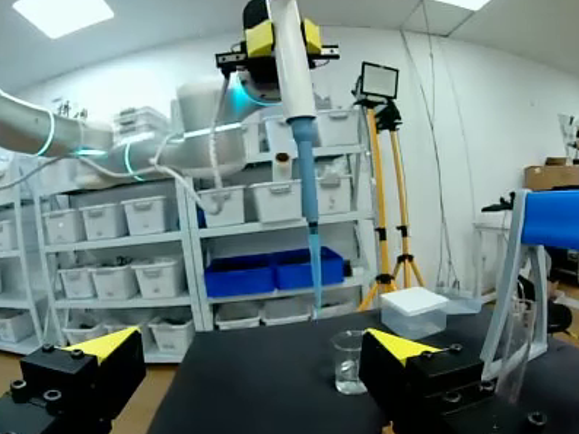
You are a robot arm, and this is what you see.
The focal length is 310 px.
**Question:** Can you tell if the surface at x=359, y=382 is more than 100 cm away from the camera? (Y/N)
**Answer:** N

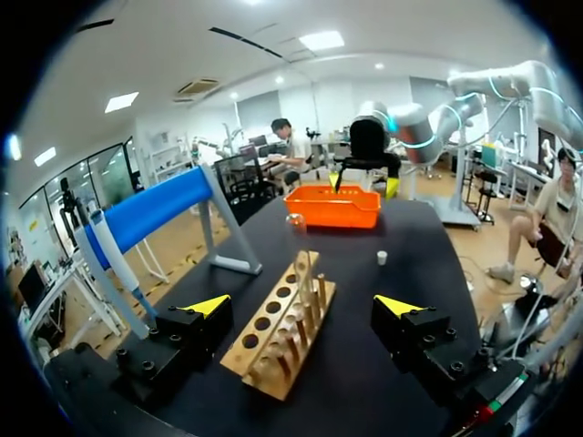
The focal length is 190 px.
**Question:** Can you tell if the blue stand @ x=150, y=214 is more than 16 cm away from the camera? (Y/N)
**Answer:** Y

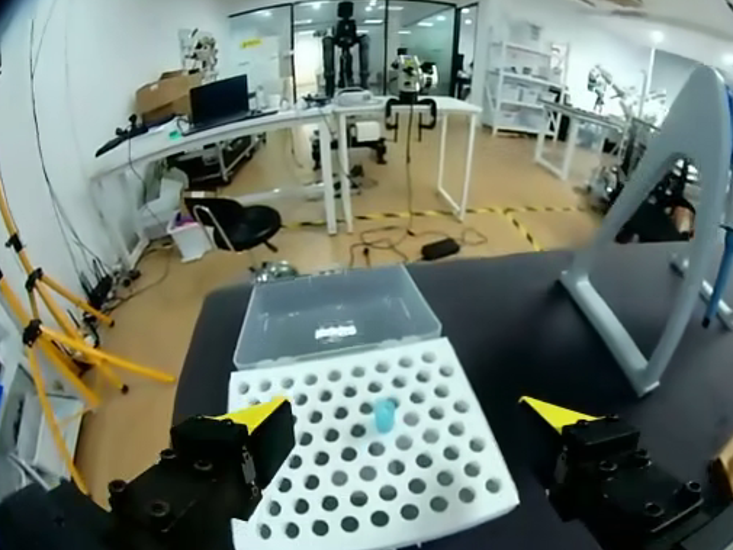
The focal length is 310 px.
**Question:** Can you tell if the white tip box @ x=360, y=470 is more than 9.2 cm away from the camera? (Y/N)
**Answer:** Y

